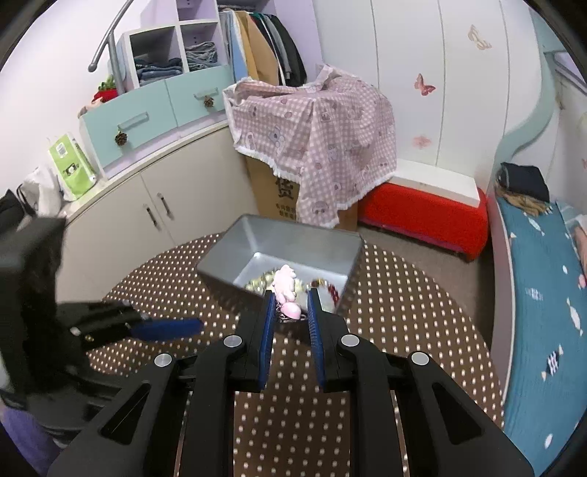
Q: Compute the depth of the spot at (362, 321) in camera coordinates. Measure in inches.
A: about 8.4 inches
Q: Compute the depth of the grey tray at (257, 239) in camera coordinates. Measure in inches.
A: about 11.2 inches
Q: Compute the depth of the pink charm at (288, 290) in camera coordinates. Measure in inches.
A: about 4.8 inches
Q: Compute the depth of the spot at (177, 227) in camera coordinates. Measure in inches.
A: about 34.5 inches
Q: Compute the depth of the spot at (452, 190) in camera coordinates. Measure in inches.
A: about 35.9 inches
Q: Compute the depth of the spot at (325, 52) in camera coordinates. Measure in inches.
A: about 40.9 inches
